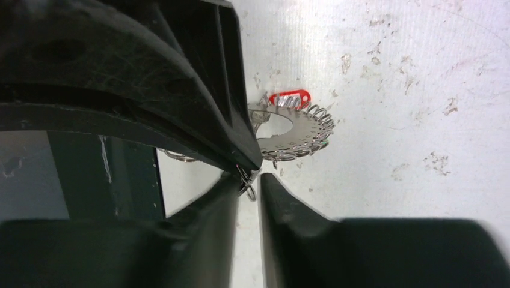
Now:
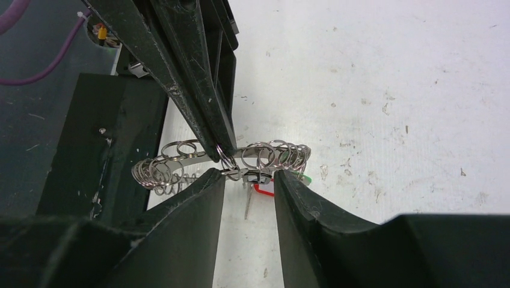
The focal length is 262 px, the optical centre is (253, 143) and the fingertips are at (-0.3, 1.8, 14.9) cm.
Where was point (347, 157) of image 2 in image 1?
[378, 40]
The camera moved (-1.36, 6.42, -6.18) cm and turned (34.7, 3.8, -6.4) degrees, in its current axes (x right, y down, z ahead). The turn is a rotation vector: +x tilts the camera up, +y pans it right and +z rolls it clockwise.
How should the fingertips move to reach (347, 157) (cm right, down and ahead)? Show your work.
In image 1: (378, 40)
Lens distortion: small
Without the rotation = (378, 40) rotated by (-34.7, -3.8, 6.4) degrees = (355, 218)
Disparity in y = 218 - 157 = 61 px
Pixels from centre = 218 - 143 = 75 px
Depth = (focal length · move down - pixels from centre · move ahead) / disparity = (262 · 6.42 - 75 · (-6.18)) / 61 = (1682.04 - (-463.5)) / 61 = 2145.54 / 61 = 35.2 cm
Right of the camera = (x - centre x) · depth / focal length = (347 - 253) · 35.2 / 262 = 12.6 cm
Down from the camera = (y - centre y) · depth / focal length = (157 - 143) · 35.2 / 262 = 1.9 cm
Offset = (right, down, depth) - fingertips = (12.6, 1.9, 35.2) - (-0.3, 1.8, 14.9) = (12.9, 0.1, 20.3) cm
Would closing now pinch that exact spot? no
